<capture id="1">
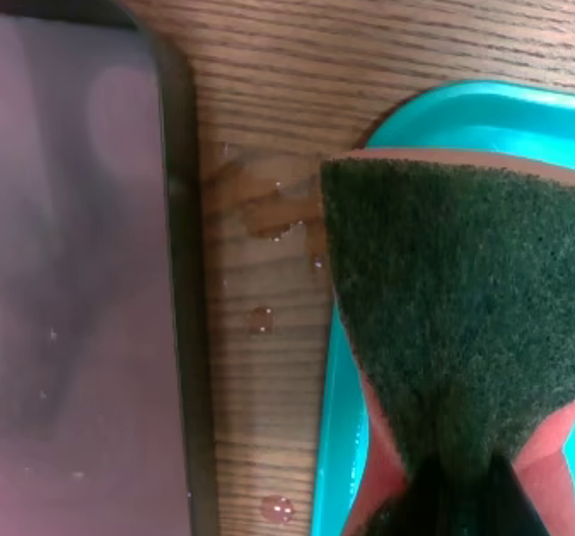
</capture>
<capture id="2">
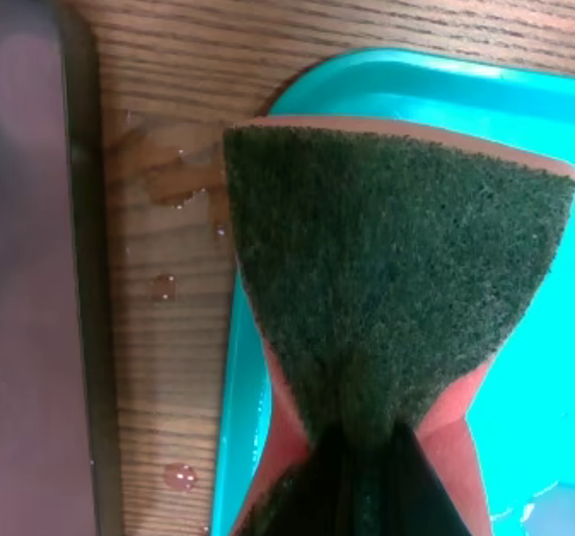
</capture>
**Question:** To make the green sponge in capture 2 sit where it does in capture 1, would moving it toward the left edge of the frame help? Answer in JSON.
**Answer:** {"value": "no"}

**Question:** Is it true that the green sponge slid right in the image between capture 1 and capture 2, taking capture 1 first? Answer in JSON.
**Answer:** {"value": "no"}

